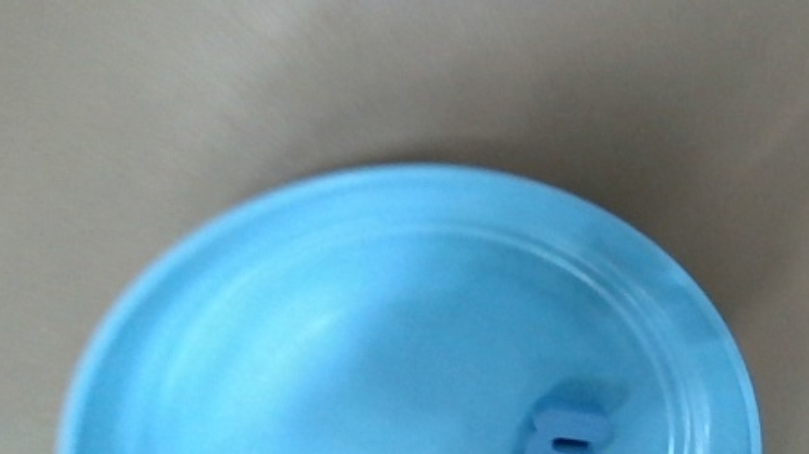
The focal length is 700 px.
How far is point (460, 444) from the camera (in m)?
0.218
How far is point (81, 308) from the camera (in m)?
0.197
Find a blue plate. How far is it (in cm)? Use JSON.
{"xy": [366, 321], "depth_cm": 20.1}
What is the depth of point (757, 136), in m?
0.201
